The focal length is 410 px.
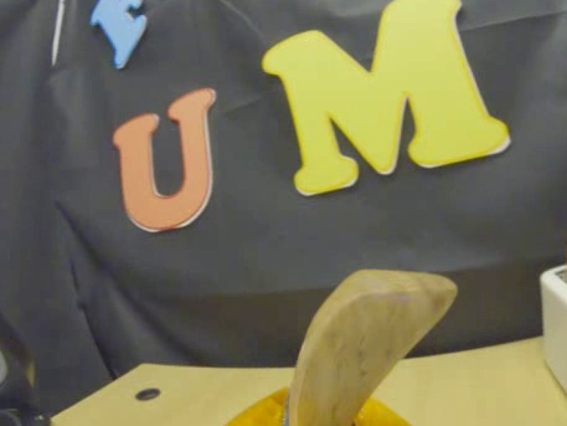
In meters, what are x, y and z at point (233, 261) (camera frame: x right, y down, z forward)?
(-0.096, 0.104, 0.776)

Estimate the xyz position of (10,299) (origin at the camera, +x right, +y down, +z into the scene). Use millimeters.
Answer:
(-755, 251, 903)

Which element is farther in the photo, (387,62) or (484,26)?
(387,62)

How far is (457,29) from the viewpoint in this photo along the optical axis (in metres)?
0.518

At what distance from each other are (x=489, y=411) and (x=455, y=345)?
0.648 feet

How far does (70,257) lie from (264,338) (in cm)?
64.1

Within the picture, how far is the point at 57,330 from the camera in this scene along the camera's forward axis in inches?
38.34

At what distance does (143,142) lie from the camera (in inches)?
35.13

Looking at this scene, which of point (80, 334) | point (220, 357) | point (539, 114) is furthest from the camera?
point (80, 334)

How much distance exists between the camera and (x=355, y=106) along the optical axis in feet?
2.040

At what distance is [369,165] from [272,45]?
0.318m

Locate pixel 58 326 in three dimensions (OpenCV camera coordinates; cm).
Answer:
(-64.0, 34.5, 97.7)

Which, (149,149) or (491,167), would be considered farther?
(149,149)

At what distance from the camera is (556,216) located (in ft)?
1.618

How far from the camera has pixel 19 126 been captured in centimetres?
96.3

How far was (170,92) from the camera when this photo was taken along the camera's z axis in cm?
84.5

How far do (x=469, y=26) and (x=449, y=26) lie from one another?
0.101 ft

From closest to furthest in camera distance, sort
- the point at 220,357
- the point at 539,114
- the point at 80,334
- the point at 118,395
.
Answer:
1. the point at 539,114
2. the point at 118,395
3. the point at 220,357
4. the point at 80,334

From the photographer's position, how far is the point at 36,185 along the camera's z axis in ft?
3.253

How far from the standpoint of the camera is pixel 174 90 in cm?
84.0

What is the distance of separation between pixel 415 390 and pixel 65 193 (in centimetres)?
99.8

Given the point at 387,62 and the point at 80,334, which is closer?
the point at 387,62

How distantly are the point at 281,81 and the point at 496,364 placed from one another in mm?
654
